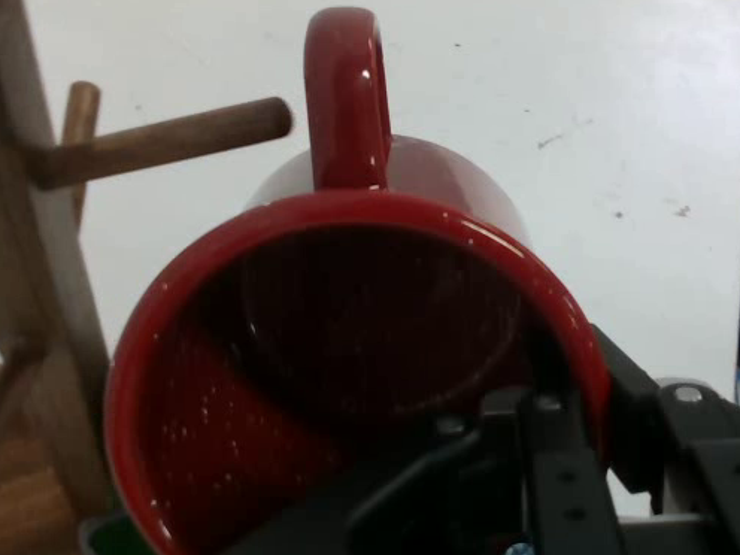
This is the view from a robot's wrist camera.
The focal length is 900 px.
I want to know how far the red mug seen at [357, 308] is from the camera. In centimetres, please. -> 22.1 cm
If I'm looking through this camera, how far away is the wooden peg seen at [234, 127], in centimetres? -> 19.5 cm
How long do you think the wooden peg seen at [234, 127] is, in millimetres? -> 57 mm
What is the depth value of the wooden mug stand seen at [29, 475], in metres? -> 0.390 m
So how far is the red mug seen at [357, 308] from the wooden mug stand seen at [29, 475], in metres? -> 0.241 m
